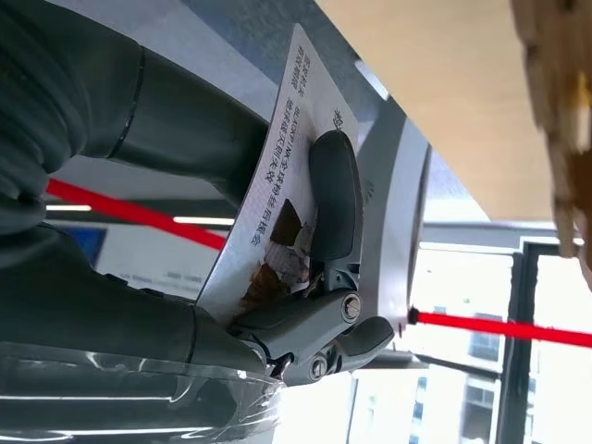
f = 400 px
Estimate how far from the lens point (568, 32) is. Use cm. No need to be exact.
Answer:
12 centimetres or so.
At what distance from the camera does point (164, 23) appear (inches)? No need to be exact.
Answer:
The depth is 58 inches.
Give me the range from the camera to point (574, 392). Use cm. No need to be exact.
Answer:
275 centimetres or so.
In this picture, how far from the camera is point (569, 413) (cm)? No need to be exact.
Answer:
Depth: 273 centimetres.
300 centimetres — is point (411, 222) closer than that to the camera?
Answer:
Yes.
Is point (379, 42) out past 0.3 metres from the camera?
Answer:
No.
